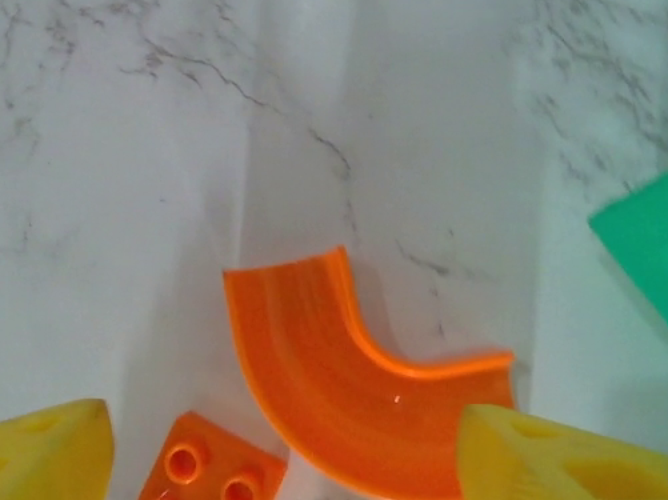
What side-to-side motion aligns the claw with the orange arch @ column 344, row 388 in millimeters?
right by 14 mm
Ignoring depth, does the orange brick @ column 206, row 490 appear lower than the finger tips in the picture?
yes
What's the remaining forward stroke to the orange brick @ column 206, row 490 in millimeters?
roughly 21 mm
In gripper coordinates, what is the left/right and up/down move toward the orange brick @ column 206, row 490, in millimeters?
left by 20 mm and down by 42 mm
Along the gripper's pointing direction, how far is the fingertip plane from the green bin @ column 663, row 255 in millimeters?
roughly 22 mm
